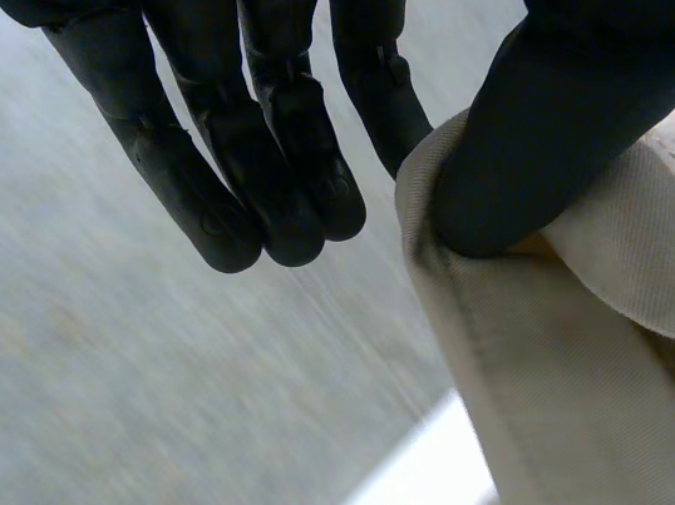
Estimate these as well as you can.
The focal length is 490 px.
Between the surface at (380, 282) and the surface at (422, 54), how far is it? 0.345 metres.
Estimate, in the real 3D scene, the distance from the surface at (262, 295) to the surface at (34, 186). 0.282 metres.
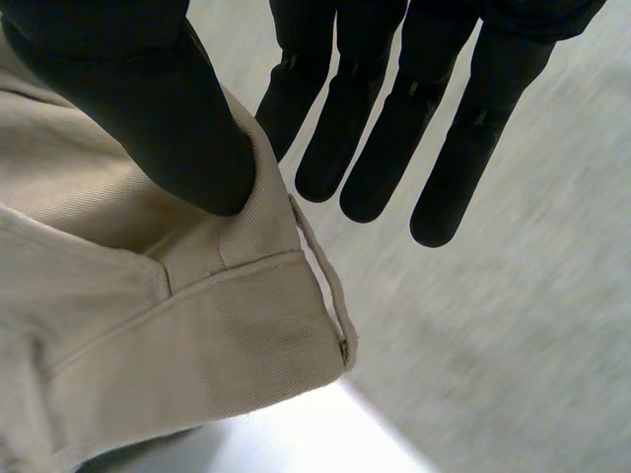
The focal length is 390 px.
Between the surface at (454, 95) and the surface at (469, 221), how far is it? 0.182 metres.
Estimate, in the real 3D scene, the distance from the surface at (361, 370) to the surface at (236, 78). 0.544 metres.
